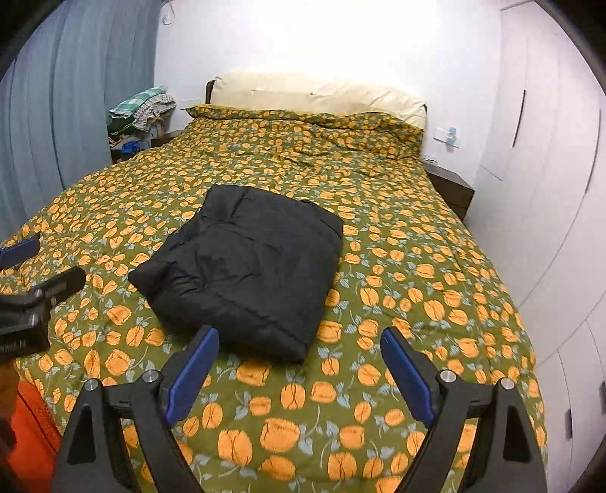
Can you tell me whether the dark nightstand at <452, 189> or the spot at <249, 265> is closer to the camera? -> The spot at <249, 265>.
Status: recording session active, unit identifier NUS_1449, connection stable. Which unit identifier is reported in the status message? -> The reported unit identifier is NUS_1449.
What is the distance between the camera and the spot at pixel <183, 112>? -> About 1664 millimetres.
For this image, determine the depth of the spot at pixel <401, 218>. -> About 694 millimetres.
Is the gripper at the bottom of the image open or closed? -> It is open.
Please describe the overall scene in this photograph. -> The photograph shows a bedroom with a large bed spread with a green cover bearing an orange floral pattern, on which a folded black padded fabric item rests. A blue-grey curtain and a pile of cloth items are on the left, while a dark nightstand and pale cabinets are on the right. Dark gripper parts with blue pads are visible in the foreground.
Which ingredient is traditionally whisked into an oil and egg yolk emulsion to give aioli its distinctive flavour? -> Garlic.
Which is farther from the spot the photo was taken from, the spot at pixel <234, 195> or the spot at pixel <224, 80>? -> The spot at pixel <224, 80>.
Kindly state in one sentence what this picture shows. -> The picture shows a black padded fabric item lying on a bed with a patterned cover, viewed from behind an open gripper.
